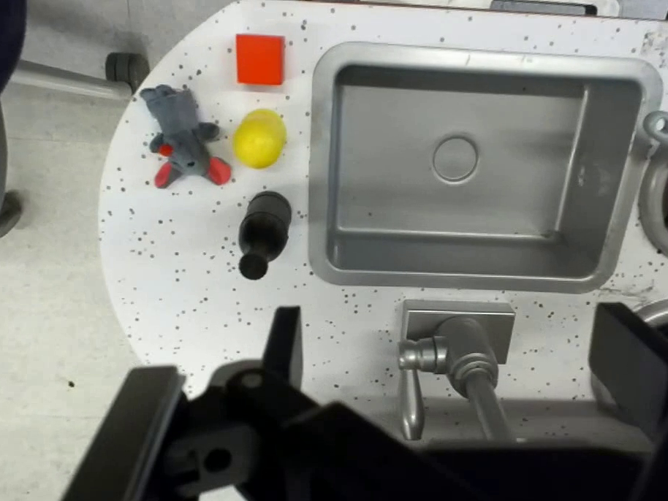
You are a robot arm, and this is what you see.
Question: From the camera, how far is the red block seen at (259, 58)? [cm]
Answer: 33.8 centimeters

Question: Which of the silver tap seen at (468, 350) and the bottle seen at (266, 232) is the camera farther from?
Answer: the silver tap

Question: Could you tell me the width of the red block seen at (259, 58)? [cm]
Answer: 3.0 centimeters

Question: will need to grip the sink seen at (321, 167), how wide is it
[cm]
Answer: 24.9 centimeters

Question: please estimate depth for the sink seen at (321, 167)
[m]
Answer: 0.395 meters

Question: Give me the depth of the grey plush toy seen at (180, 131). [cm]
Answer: 35.8 centimeters

